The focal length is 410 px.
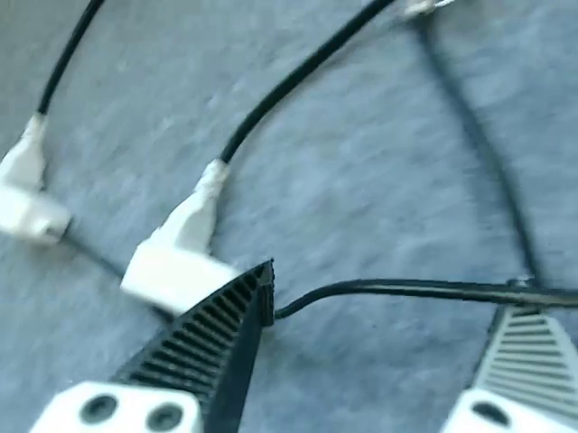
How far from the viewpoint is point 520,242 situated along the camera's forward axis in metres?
0.121

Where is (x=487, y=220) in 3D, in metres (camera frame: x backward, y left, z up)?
(-0.125, -0.060, -0.001)

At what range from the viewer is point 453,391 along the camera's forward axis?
124mm

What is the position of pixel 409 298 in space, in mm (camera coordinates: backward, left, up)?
(-133, -39, -26)

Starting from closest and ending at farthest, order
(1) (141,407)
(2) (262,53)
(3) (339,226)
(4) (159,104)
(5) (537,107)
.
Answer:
(1) (141,407) < (5) (537,107) < (3) (339,226) < (2) (262,53) < (4) (159,104)

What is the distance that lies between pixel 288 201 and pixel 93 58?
0.142 meters

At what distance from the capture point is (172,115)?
187mm

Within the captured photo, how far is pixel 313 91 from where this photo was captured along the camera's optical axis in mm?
155

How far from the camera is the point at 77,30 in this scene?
0.223m

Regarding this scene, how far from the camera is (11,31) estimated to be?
10.13 inches

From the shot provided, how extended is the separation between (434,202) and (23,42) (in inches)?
10.22

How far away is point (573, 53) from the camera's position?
11.9 centimetres

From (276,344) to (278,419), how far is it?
1.03 inches

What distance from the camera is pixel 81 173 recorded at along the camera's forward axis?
21.0 cm

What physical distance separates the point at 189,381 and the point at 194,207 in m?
0.090

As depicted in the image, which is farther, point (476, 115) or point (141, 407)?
point (476, 115)

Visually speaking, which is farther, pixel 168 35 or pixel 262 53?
pixel 168 35
